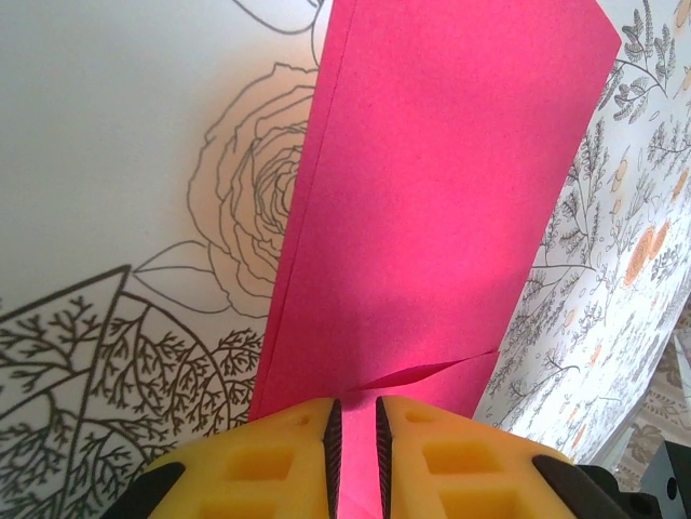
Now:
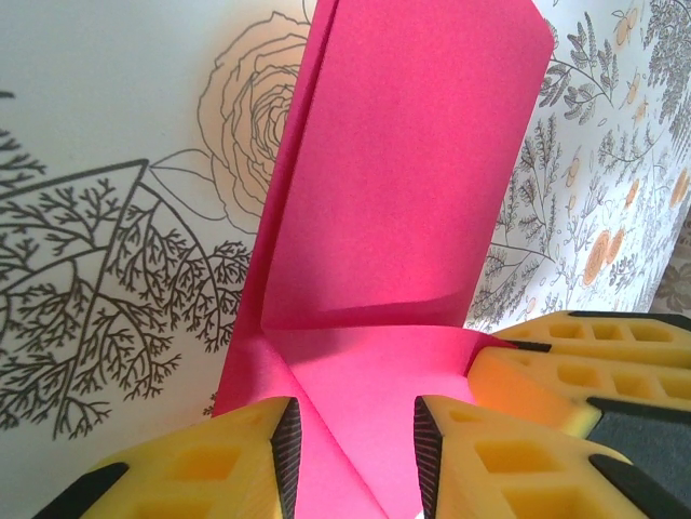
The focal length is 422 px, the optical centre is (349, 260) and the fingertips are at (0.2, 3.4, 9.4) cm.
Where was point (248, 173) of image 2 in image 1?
[254, 254]
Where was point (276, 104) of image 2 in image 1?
[284, 170]
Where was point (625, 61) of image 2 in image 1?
[684, 44]
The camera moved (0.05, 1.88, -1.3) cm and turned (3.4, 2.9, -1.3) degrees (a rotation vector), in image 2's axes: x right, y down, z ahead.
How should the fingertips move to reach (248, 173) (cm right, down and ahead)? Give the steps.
Match in image 1: (254, 254)
Lens distortion: small
Without the rotation = (254, 254) rotated by (-3.4, -2.9, 1.3) degrees = (231, 277)
Shift in y = 277 − 173 = 104 px
Pixels from centre = 277 − 260 = 17 px
Depth = (focal length × move down − pixels from centre × move ahead) ÷ shift = (422 × 1.88 − 17 × (-1.3)) ÷ 104 = (793.36 − (-22.1)) ÷ 104 = 815.46 ÷ 104 = 7.8 cm
Right of the camera = (x − centre x) × depth ÷ focal length = (248 − 349) × 7.8 ÷ 422 = -1.9 cm
Down from the camera = (y − centre y) × depth ÷ focal length = (173 − 260) × 7.8 ÷ 422 = -1.6 cm
Offset = (right, down, depth) − fingertips = (-1.9, -1.6, 7.8) − (0.2, 3.4, 9.4) = (-2.1, -5.0, -1.6) cm
Between the fingers? no
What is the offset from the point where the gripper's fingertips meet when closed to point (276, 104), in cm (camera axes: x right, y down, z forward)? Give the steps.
Match in image 1: (284, 170)
Lens distortion: small
Without the rotation = (284, 170) rotated by (-3.4, -2.9, 1.3) degrees = (265, 194)
Shift in y = 194 − 104 = 90 px
Pixels from centre = 194 − 260 = -66 px
Depth = (focal length × move down − pixels from centre × move ahead) ÷ shift = (422 × 1.88 − (-66) × (-1.3)) ÷ 90 = (793.36 − 85.8) ÷ 90 = 707.56 ÷ 90 = 7.9 cm
Right of the camera = (x − centre x) × depth ÷ focal length = (276 − 349) × 7.9 ÷ 422 = -1.4 cm
Down from the camera = (y − centre y) × depth ÷ focal length = (104 − 260) × 7.9 ÷ 422 = -2.9 cm
Offset = (right, down, depth) − fingertips = (-1.4, -2.9, 7.9) − (0.2, 3.4, 9.4) = (-1.6, -6.3, -1.5) cm
Between the fingers? no
